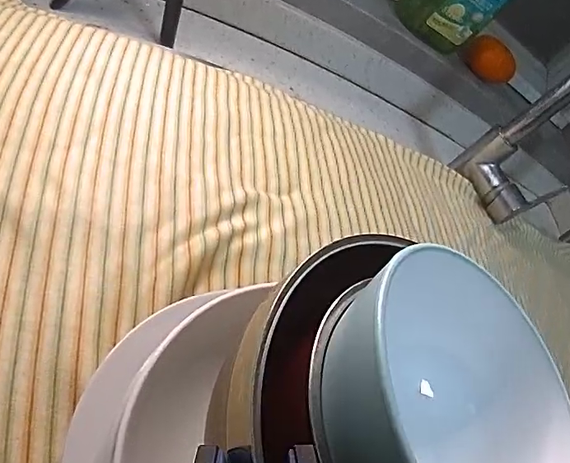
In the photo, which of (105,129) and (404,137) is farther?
(404,137)

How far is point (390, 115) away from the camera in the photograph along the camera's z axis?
59.9 cm

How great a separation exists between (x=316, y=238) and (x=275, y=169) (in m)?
0.06

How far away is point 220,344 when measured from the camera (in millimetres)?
197

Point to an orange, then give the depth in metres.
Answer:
(491, 57), 0.609 metres

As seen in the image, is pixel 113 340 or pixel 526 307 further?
pixel 526 307

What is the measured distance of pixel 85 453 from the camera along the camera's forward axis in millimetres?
154

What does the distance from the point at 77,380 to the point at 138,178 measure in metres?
0.12

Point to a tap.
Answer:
(560,97)

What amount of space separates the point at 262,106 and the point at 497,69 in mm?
396

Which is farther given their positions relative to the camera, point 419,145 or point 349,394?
point 419,145

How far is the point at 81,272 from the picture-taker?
22.3 centimetres

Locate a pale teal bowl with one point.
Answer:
(444, 425)

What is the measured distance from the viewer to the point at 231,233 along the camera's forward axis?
28.6 centimetres

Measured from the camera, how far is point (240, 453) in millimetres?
113

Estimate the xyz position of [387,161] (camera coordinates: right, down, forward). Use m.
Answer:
(0.093, -0.065, 0.453)

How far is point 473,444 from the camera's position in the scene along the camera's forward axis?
0.14 m

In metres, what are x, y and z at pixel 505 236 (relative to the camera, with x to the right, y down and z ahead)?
(0.237, -0.002, 0.512)

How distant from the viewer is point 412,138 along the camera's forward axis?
59.6cm

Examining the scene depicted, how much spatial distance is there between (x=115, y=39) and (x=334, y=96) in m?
0.26
